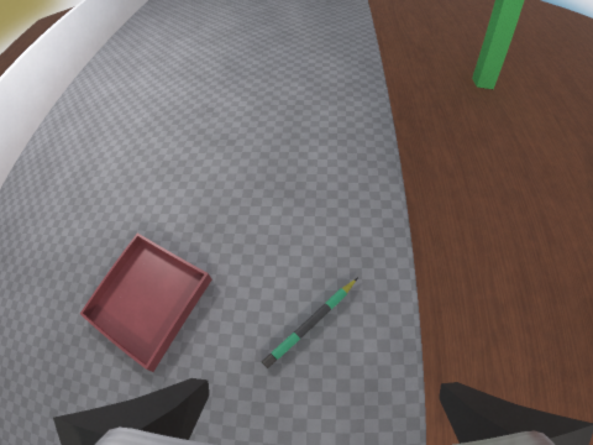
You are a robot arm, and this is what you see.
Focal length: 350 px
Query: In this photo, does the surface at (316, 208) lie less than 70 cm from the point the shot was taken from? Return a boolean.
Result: true
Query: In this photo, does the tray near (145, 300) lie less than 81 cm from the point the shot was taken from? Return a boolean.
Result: true
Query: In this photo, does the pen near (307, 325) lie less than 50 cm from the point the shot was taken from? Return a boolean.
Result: true
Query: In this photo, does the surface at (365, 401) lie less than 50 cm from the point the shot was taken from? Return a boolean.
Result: true
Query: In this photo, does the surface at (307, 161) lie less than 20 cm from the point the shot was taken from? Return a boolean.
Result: false
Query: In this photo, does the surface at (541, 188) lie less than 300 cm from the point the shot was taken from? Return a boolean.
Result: true
